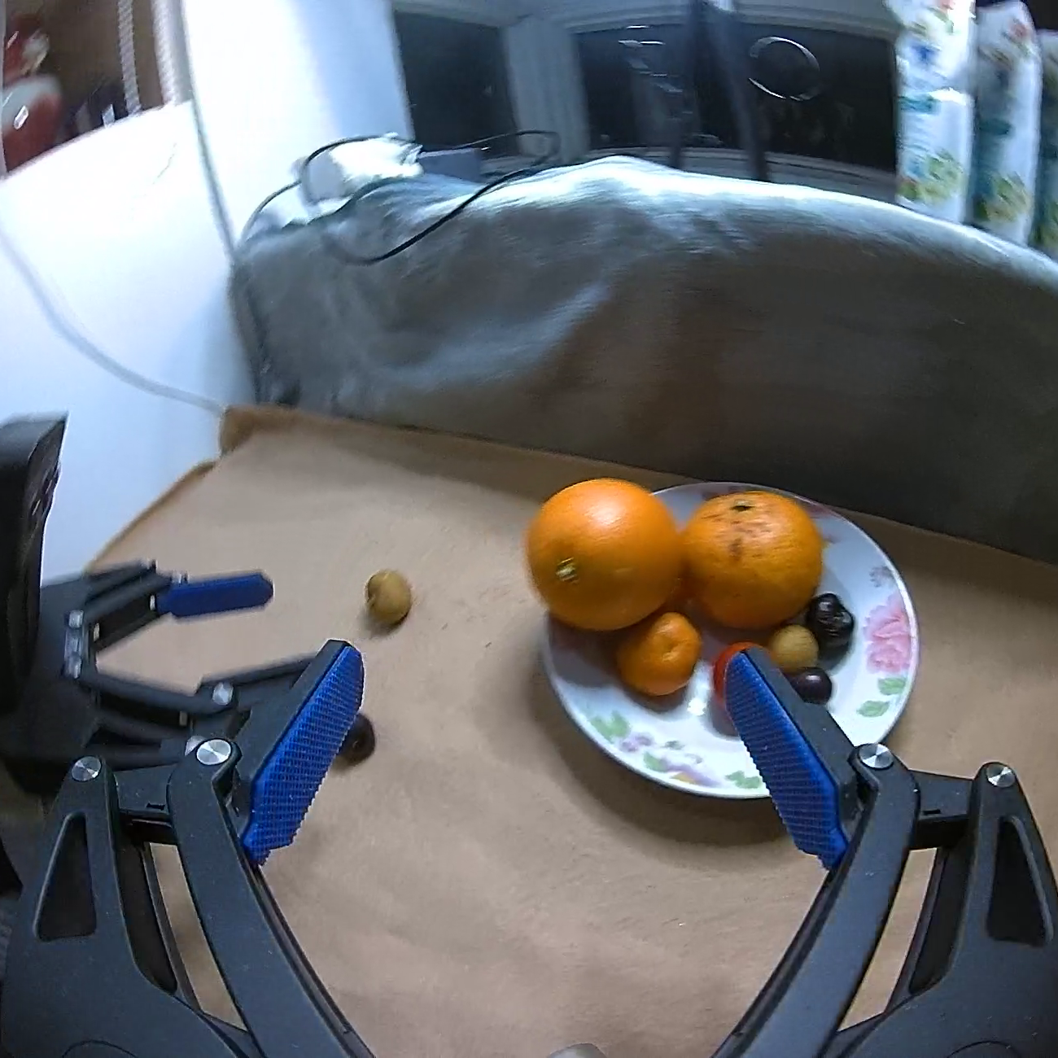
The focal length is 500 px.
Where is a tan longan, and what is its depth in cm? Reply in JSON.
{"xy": [388, 596], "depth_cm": 26.1}
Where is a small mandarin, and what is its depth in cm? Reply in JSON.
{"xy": [659, 651], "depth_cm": 20.0}
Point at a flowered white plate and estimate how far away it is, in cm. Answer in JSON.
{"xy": [890, 642], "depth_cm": 18.4}
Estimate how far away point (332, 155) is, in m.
0.28
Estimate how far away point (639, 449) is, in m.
0.29
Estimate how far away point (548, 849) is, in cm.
17.0
